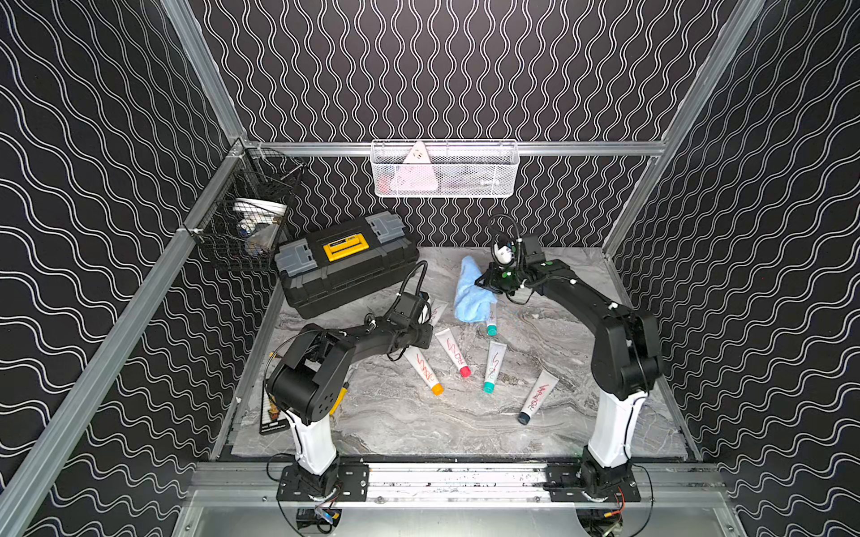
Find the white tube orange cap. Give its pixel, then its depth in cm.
(414, 355), 94.7 cm
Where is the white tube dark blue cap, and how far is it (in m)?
(548, 381), 0.912 m
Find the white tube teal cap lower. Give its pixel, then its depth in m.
(496, 353), 0.953 m
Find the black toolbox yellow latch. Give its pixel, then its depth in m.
(347, 263), 0.963 m
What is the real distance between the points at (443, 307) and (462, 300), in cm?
14.8
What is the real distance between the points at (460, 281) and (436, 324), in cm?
16.0
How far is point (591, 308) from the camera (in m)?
0.585
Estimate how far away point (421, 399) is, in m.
0.884
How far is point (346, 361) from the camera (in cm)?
50.8
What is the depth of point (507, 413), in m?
0.863
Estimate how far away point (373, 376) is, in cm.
92.4
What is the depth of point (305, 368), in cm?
52.6
